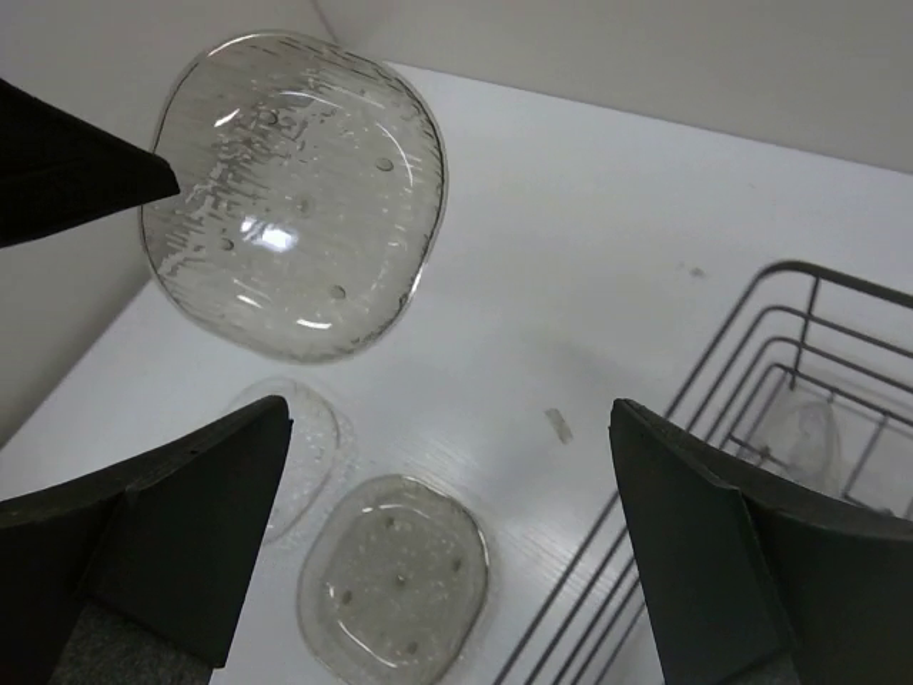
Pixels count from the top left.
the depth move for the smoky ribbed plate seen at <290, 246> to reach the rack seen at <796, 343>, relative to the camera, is farther
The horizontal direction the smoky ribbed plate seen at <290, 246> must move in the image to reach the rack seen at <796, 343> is right.
